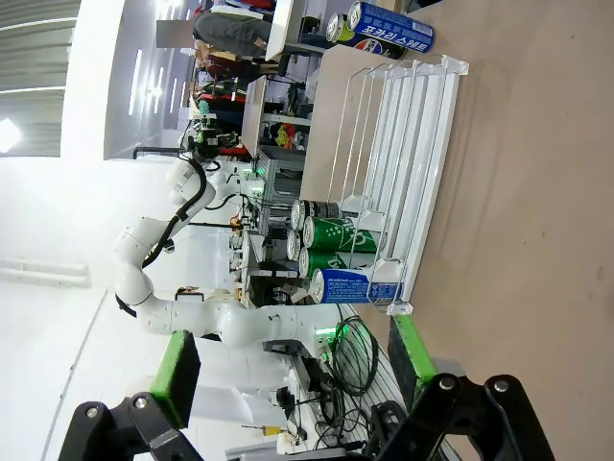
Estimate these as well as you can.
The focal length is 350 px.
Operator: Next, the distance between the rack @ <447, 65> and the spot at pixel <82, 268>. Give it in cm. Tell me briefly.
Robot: Straight-line distance, the rack @ <447, 65> to the spot at pixel <82, 268>: 462.6 centimetres.
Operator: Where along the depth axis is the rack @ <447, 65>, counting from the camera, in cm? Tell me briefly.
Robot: The rack @ <447, 65> has a depth from the camera of 39.8 centimetres.
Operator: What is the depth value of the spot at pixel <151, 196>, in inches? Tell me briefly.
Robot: The depth of the spot at pixel <151, 196> is 153.1 inches.
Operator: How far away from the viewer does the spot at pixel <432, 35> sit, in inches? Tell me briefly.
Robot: The camera is separated from the spot at pixel <432, 35> by 18.1 inches.
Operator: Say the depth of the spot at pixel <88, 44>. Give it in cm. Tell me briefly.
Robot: The spot at pixel <88, 44> sits 304.8 centimetres from the camera.
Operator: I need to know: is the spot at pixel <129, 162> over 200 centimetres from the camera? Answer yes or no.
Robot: yes
